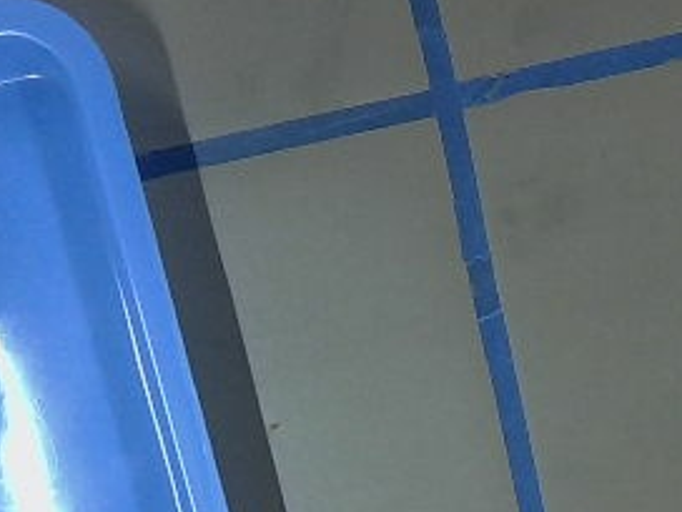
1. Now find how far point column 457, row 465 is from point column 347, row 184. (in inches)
4.7 inches
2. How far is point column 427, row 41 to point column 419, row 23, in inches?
0.3 inches
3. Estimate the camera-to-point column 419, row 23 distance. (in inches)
17.7 inches
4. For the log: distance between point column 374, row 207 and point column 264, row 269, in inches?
2.0 inches
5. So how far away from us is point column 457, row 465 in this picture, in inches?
18.2 inches
